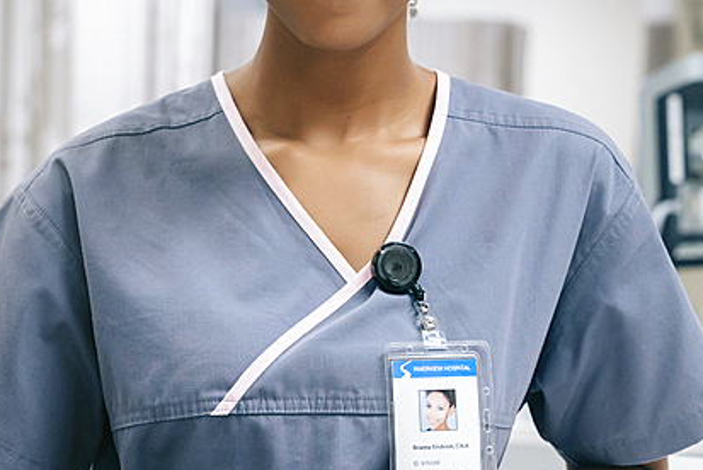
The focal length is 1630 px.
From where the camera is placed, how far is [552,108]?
4.41 feet

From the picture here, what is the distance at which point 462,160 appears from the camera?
51.1 inches

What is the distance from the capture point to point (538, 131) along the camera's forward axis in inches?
52.0

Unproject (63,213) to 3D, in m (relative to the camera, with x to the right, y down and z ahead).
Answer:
(-0.22, -0.02, 1.24)

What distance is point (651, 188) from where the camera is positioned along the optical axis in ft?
11.8

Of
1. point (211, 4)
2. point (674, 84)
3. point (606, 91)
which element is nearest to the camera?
point (674, 84)

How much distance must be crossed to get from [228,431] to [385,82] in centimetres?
31

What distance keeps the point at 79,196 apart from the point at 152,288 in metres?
0.10

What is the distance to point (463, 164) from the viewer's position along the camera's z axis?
4.25 ft

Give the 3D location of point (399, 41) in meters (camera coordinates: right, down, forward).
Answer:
(0.04, -0.15, 1.30)

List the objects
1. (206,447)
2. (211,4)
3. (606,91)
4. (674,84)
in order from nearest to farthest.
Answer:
(206,447) < (674,84) < (211,4) < (606,91)

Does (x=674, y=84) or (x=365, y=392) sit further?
(x=674, y=84)

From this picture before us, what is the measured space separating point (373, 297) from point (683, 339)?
276 mm

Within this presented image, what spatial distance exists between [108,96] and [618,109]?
4.74m

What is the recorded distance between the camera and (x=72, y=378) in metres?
1.24

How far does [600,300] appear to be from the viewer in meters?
1.31

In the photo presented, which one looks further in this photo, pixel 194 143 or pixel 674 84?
pixel 674 84

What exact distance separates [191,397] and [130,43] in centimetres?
679

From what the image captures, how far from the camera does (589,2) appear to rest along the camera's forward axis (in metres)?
11.6

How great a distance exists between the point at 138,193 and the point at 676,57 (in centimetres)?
946

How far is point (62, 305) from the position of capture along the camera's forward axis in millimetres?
1230

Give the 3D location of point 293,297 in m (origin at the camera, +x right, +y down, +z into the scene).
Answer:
(-0.04, 0.05, 1.21)

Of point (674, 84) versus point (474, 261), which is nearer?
point (474, 261)
